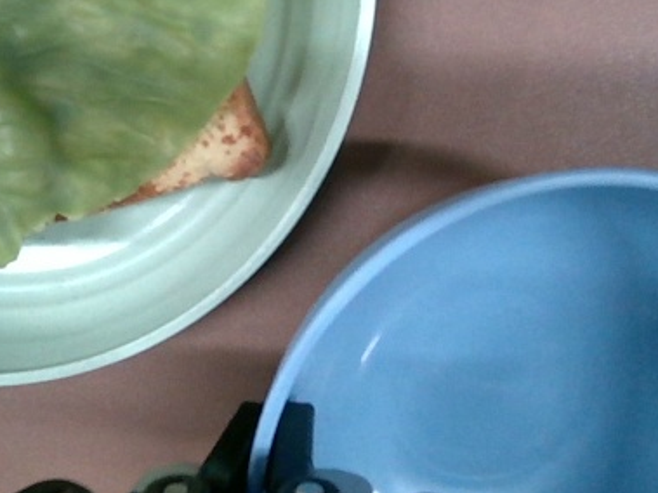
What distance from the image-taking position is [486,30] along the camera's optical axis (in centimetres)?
17.0

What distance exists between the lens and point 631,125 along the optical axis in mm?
175

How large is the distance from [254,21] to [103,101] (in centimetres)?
3.9

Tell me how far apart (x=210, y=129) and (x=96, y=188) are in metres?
0.03

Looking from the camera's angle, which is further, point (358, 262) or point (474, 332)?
point (474, 332)

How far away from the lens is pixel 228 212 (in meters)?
0.17

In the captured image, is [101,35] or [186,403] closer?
[101,35]

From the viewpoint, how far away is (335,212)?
18.2 centimetres

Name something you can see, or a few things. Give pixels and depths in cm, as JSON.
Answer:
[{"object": "medium-blue bowl", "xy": [566, 396], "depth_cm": 18.8}]

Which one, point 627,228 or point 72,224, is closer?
point 627,228

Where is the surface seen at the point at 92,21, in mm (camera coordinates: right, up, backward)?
(-50, 47, -138)

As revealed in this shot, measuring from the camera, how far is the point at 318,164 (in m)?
0.15

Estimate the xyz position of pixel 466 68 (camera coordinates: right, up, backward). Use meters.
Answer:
(0.035, 0.046, -0.172)

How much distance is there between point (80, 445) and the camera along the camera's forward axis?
20.2 centimetres

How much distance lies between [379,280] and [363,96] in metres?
0.05

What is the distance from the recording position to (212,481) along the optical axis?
0.414 ft

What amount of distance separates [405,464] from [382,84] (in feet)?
0.35

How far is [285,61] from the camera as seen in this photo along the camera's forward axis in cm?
16.2
